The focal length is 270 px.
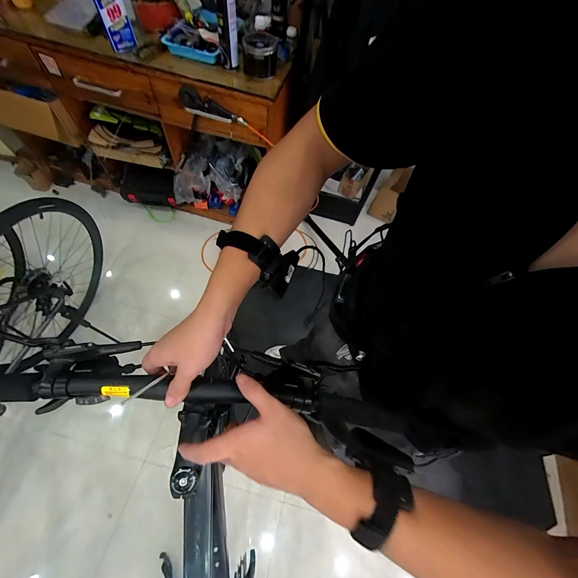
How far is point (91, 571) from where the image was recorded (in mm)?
960

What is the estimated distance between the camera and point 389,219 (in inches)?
70.65

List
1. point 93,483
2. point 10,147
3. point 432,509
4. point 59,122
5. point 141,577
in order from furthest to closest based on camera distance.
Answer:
point 10,147, point 59,122, point 93,483, point 141,577, point 432,509

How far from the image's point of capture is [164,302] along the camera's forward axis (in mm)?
1337

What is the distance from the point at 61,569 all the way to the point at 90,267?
116.4 centimetres

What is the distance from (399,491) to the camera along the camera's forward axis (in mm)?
250

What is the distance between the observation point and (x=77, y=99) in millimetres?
1199

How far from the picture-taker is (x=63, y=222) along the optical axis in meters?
1.036

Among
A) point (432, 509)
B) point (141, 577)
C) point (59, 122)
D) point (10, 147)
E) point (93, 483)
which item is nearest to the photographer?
point (432, 509)

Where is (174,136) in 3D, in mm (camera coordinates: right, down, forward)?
(-568, -753, 1325)

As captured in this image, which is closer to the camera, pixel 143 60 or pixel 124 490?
pixel 143 60

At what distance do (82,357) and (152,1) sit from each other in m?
1.465

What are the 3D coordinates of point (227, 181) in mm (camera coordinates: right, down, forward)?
(-308, -538, 1337)

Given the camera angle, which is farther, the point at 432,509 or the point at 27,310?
the point at 27,310

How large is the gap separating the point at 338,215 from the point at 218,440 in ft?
5.121

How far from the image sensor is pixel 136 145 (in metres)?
1.321

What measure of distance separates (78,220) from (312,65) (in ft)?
3.731

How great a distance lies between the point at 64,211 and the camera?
103.3 centimetres

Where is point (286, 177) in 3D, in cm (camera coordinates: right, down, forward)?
(-0.2, -12.7, 30.5)

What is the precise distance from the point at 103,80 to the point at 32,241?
27.14 inches

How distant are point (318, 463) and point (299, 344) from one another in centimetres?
93.9

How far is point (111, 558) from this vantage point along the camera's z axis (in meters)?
0.990

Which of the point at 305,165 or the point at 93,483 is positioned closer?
the point at 305,165
